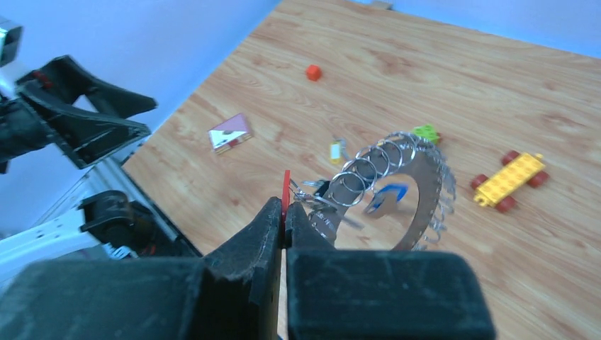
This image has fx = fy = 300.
The picture puts point column 356, row 118 at a depth of 0.621 m.
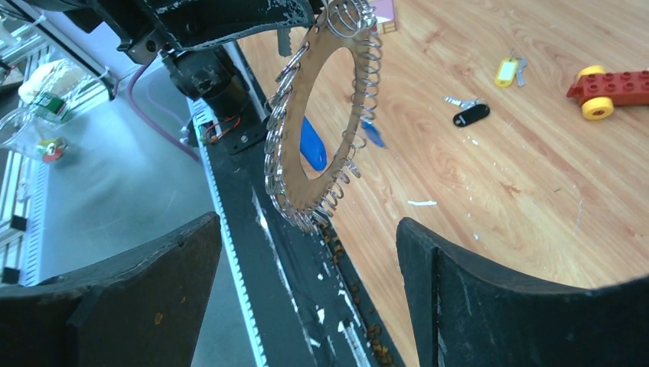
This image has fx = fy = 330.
The picture puts point column 370, row 352 at a depth of 0.348 m.
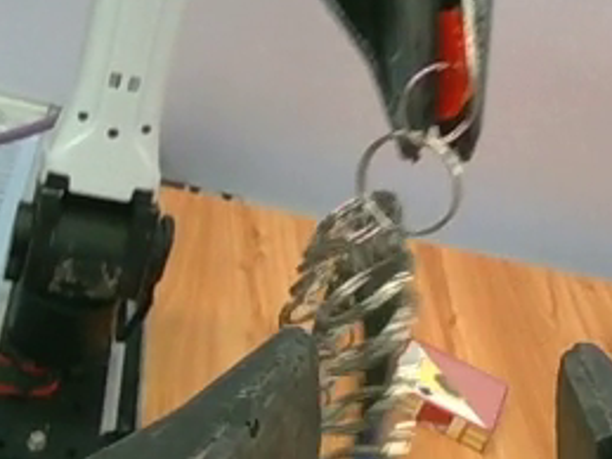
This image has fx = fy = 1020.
The picture puts point column 591, row 308 at a depth of 0.958 m.
